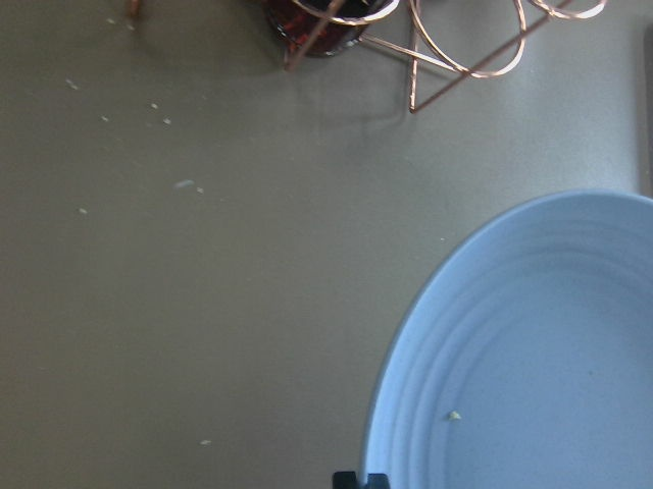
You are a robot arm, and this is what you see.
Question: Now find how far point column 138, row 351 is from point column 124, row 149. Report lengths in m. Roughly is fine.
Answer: 0.10 m.

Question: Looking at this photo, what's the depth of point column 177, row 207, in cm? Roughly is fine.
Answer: 25 cm.

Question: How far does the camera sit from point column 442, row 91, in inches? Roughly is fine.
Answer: 13 in.

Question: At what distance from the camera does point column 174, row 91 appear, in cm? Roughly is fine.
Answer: 26 cm.

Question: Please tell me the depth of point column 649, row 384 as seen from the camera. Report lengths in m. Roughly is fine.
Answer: 0.20 m.

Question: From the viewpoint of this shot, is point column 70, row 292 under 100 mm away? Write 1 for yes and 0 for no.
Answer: 0

